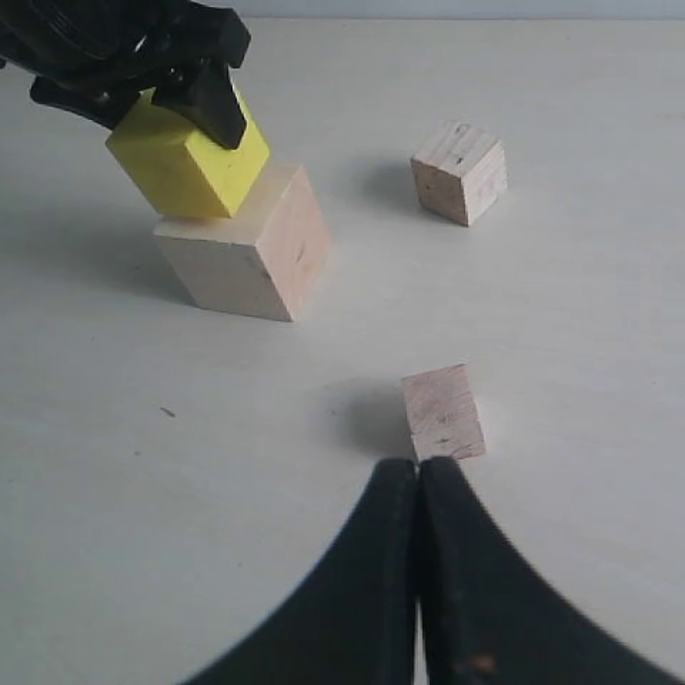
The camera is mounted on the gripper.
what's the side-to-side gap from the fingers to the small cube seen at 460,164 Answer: Right by 40 millimetres.
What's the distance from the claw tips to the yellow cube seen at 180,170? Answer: 345 millimetres.
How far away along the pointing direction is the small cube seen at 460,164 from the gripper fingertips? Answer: 402 millimetres.
